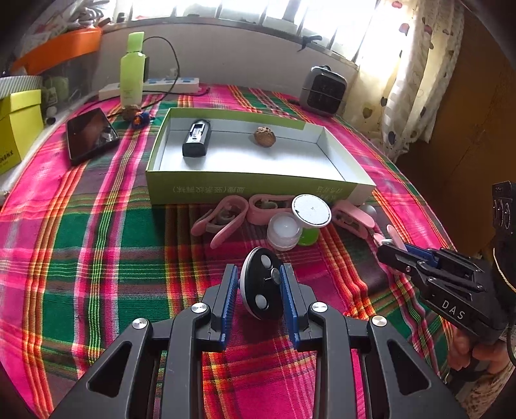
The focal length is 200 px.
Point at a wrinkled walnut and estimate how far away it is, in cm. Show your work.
Pixel: (264, 136)
Edges: (254, 132), (275, 142)
Apparent span = sqrt((275 - 254)**2 + (142 - 132)**2) = 23 px
Actual span ~ 3.0 cm
Depth = focal length * actual span / apparent span = 200 * 3.0 / 23 = 26.1 cm
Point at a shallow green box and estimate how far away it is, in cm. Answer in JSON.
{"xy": [258, 187], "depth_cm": 16.5}
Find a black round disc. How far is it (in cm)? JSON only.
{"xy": [262, 287], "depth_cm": 10.6}
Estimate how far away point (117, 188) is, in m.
0.16
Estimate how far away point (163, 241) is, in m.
0.14
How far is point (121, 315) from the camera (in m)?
0.10
